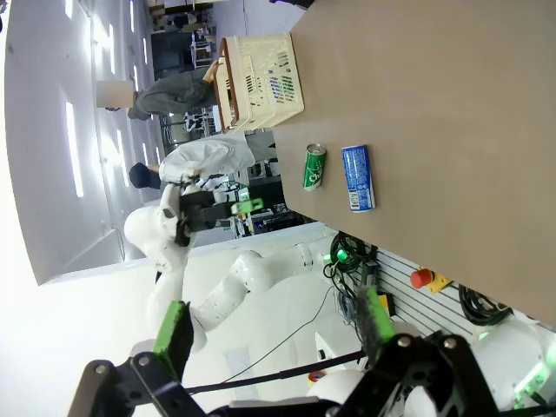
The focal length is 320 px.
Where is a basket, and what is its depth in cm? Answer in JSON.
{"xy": [261, 82], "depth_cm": 84.7}
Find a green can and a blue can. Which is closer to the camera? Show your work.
Green can: at (314, 167), depth ≈ 83.0 cm
Blue can: at (357, 176), depth ≈ 61.4 cm
Compare the depths: 61.4 < 83.0
Answer: blue can
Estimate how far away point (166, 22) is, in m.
5.077
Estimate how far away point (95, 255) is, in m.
2.778
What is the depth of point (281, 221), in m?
2.948
